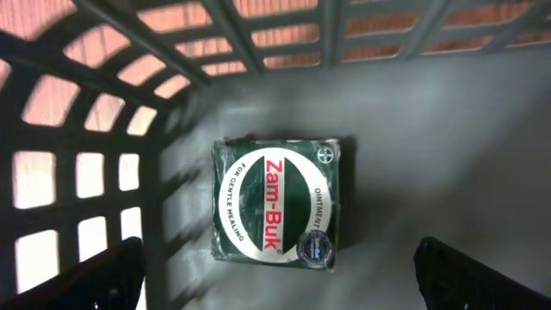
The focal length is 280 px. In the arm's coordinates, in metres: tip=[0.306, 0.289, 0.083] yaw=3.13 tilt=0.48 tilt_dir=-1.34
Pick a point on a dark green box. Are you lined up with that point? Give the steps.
Dark green box: at (276, 176)
Going straight down, the gripper lands at: (285, 226)
Offset right in the image: about -0.004 m
Offset up in the image: about 0.024 m
Image right, in the arm's axes = (cos(yaw), sin(yaw)) = (cos(3.13), sin(3.13)) = (-1.000, 0.012)
Image up, in the arm's axes = (-sin(yaw), cos(yaw)) = (-0.012, -1.000)
Move = offset right * image right + offset up * image up = -0.004 * (-1.000, 0.012) + 0.024 * (-0.012, -1.000) = (0.004, -0.024) m
Goal = tip + move = (0.306, 0.289) + (0.004, -0.024) = (0.310, 0.265) m
Distance to move = sqrt(0.004^2 + (-0.024)^2) = 0.024 m
Lined up (within 0.02 m)? 0.024 >= 0.02, so no
